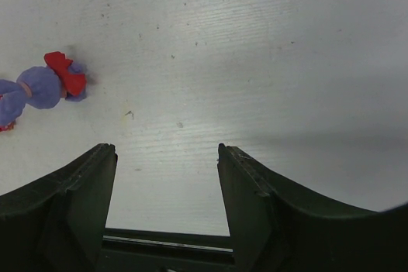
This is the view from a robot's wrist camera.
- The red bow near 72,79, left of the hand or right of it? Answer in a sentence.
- That's left.
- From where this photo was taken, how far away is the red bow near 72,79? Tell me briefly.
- 24.8 cm, roughly.
